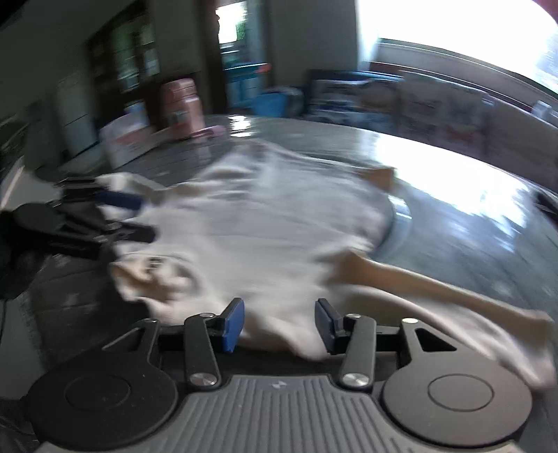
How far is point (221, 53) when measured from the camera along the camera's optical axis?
7.177 feet

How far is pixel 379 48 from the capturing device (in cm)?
177.4

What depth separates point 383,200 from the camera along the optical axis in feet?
1.031

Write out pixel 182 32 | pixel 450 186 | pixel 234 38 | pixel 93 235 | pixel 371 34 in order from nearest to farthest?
pixel 93 235 → pixel 450 186 → pixel 371 34 → pixel 182 32 → pixel 234 38

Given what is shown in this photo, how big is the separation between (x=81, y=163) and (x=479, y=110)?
447.5 centimetres

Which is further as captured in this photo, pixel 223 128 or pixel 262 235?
pixel 223 128

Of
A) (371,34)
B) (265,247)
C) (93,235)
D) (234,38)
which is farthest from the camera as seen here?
(234,38)

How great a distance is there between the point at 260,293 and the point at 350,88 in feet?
5.756

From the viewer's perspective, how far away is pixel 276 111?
153.9cm

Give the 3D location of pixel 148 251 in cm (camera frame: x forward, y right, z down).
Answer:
(25.0, -13.9, 1.0)

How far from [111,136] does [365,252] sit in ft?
1.941

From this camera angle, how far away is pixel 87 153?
123.20 inches

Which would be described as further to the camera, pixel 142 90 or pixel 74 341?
pixel 142 90

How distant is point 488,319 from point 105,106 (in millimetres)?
5015

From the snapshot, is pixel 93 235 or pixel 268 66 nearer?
pixel 93 235

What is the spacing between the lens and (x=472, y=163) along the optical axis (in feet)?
1.348

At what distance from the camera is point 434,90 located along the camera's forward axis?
1.212 metres

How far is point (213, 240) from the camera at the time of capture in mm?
278

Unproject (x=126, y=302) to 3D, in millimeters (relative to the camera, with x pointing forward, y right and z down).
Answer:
(222, -153, 60)

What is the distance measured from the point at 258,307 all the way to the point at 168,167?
37.9 centimetres

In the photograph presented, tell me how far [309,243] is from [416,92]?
5.394 feet

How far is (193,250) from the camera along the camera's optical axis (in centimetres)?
26.5

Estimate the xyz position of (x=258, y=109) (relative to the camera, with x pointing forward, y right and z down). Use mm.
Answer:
(1395, -122, -789)
